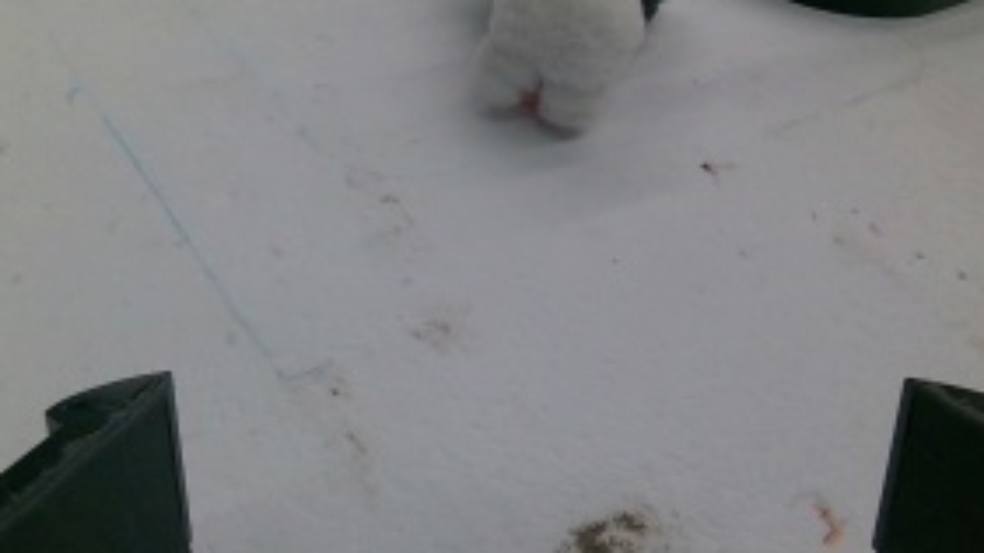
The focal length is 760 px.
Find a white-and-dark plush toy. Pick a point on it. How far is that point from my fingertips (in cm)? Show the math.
Where the fingertips would meet: at (520, 418), depth ≈ 11.4 cm
White-and-dark plush toy: at (576, 1), depth ≈ 23.5 cm
Ahead = object depth − fingertip depth = 23.5 − 11.4 = 12.1 cm
Right of the fingertips ≈ 2.8 cm
Down from the fingertips ≈ -12.1 cm
Total distance = √(ahead² + right² + down²) = √(12.1² + 2.8² + (-12.1)²) = 17.3 cm
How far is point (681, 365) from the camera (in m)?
0.208
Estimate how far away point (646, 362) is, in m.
0.208
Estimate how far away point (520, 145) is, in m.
0.265
